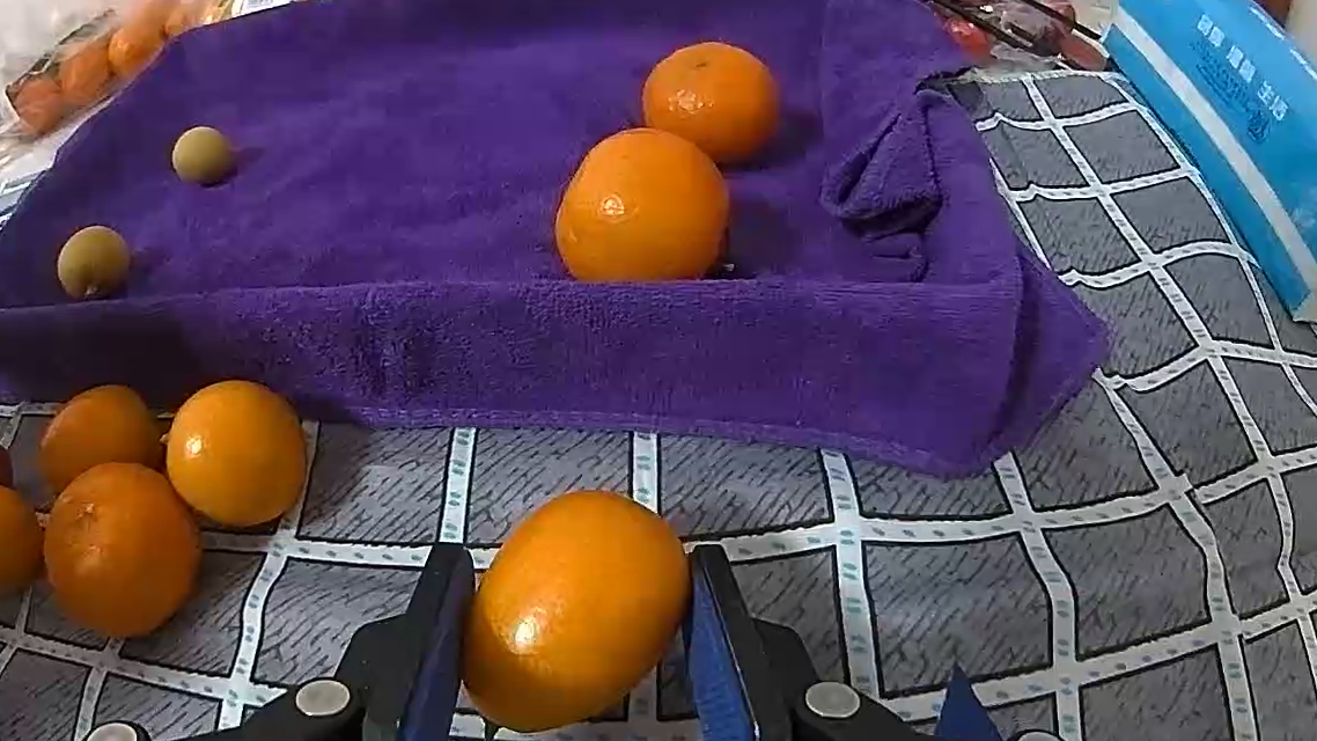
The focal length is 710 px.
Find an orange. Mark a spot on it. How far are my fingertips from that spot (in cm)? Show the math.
Where the fingertips would meet: pixel (583, 580), depth ≈ 12.9 cm
Orange: pixel (579, 601), depth ≈ 10.1 cm
Forward = object depth − fingertip depth = 10.1 − 12.9 = -2.8 cm
Right of the fingertips ≈ -0.1 cm
Down from the fingertips ≈ -0.5 cm
Distance = √(forward² + right² + down²) = √((-2.8)² + (-0.1)² + (-0.5)²) = 2.8 cm
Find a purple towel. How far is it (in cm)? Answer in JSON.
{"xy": [425, 320], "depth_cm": 14.8}
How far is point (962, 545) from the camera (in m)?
0.130
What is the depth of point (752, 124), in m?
0.198
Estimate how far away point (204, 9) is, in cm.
36.0
